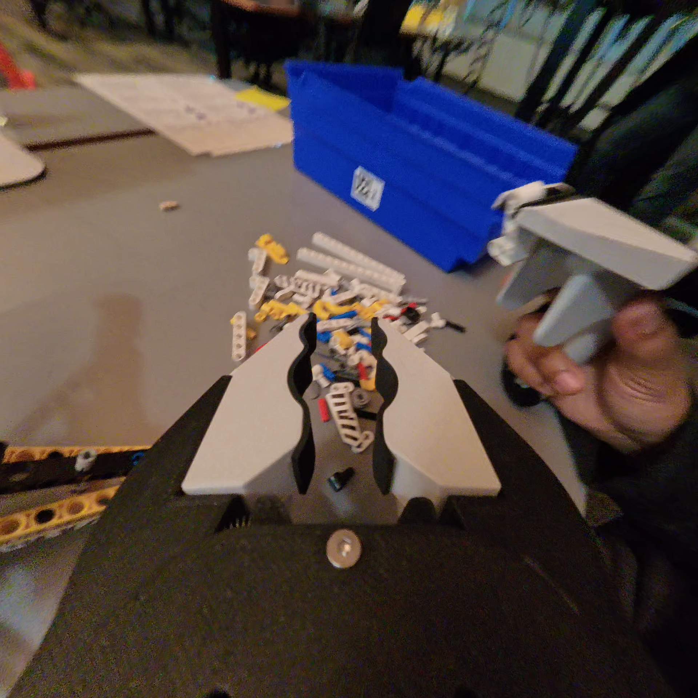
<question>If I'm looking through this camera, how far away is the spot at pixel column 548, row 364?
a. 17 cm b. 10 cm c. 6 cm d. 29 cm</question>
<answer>a. 17 cm</answer>
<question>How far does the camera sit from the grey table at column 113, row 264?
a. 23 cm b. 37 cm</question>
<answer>a. 23 cm</answer>
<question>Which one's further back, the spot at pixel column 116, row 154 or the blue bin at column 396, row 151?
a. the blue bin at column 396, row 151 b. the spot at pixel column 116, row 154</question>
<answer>b. the spot at pixel column 116, row 154</answer>
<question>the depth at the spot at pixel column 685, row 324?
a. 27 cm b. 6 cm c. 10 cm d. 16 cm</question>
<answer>d. 16 cm</answer>
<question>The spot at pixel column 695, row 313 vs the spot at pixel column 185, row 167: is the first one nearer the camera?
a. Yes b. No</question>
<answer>a. Yes</answer>
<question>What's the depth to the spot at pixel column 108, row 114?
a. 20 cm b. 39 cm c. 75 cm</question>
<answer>b. 39 cm</answer>
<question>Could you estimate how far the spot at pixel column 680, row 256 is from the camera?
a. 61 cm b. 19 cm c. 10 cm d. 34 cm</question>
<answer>c. 10 cm</answer>
